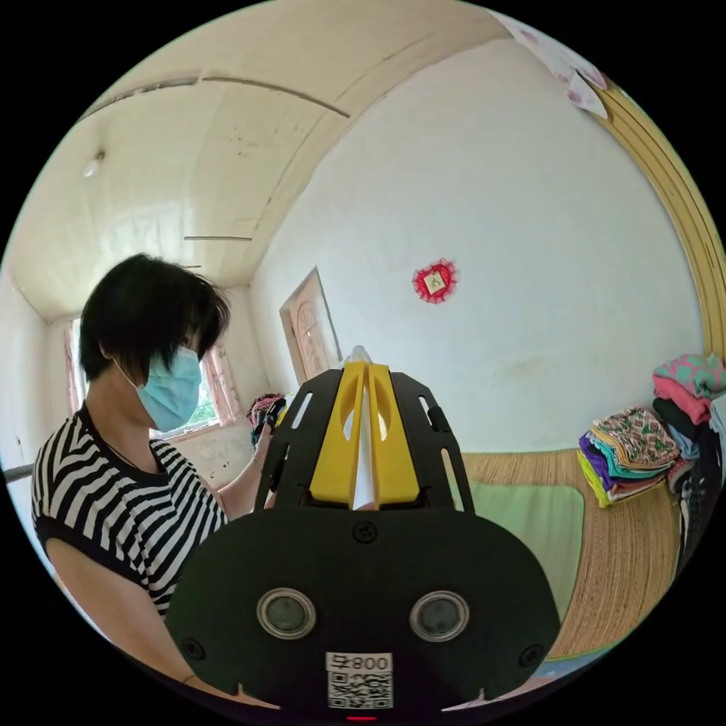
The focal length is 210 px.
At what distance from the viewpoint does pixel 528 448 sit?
854 mm

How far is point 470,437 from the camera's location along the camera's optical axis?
3.543ft

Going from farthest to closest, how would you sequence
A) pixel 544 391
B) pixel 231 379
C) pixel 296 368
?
pixel 231 379 → pixel 296 368 → pixel 544 391

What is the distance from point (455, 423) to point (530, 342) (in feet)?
1.98

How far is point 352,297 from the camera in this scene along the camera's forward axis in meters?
1.50

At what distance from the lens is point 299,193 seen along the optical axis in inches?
65.02

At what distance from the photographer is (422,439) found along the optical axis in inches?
2.92

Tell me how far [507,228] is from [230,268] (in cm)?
312.9

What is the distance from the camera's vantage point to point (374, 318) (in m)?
1.39

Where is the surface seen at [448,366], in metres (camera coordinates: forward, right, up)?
(1.101, 0.475, 0.008)

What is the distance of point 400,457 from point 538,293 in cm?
105.9

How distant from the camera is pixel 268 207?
5.542 feet

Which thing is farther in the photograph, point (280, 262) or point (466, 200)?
point (280, 262)

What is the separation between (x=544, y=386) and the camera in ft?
2.51

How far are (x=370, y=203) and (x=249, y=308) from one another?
2.72 meters

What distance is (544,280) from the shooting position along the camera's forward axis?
2.211 feet

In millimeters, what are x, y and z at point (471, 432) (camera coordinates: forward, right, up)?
(1073, 619, -362)

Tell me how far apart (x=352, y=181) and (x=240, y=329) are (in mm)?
2682

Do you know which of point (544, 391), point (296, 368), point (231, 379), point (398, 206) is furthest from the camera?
point (231, 379)

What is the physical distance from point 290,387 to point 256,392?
0.88m

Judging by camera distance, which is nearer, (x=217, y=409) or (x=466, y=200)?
(x=466, y=200)

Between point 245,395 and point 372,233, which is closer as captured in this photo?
point 372,233

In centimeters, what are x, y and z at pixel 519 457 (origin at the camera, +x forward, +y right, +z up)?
(85.5, 81.3, -45.7)
